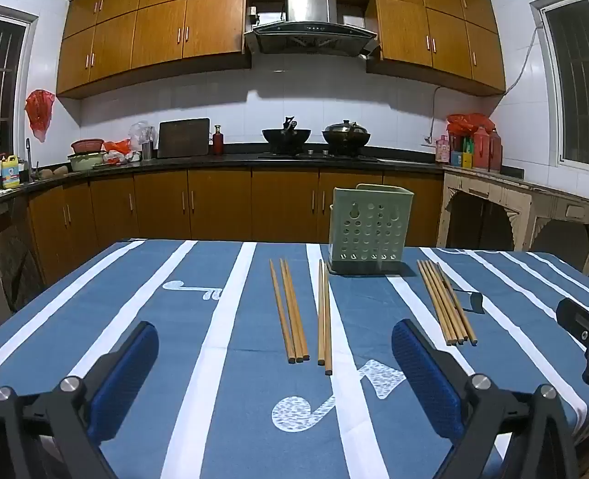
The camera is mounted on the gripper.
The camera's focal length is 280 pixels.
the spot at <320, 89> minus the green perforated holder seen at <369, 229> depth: 1.487 metres.
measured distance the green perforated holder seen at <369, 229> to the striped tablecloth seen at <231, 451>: 0.376 metres.
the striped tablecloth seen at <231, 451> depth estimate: 0.163 metres.
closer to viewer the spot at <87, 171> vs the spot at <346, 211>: The spot at <346, 211>.
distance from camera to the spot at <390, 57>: 1.530 metres.
